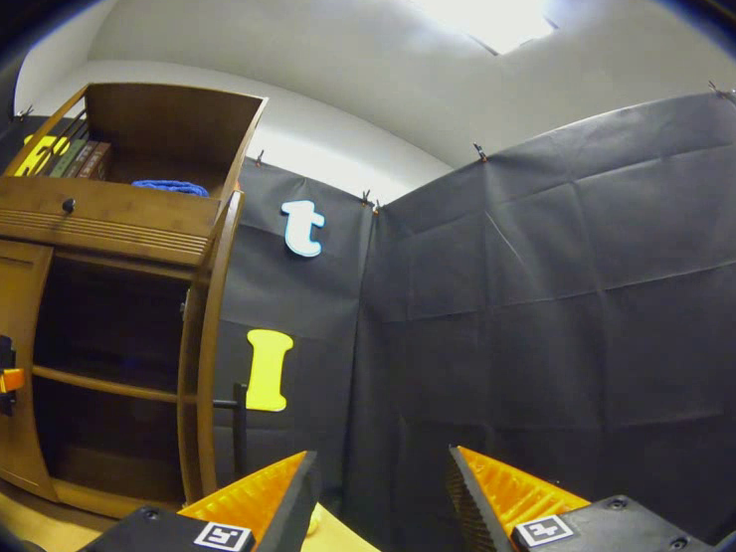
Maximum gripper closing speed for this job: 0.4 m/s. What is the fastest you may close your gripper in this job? You may close it at no more than 0.4 m/s.
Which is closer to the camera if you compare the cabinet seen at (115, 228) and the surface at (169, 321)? the cabinet seen at (115, 228)
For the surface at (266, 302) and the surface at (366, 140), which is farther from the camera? the surface at (366, 140)
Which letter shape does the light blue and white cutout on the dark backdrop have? It is shaped like a lowercase letter t.
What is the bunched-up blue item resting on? It is resting on the top shelf of the wooden cabinet.
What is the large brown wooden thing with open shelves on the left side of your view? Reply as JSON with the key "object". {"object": "cabinet"}
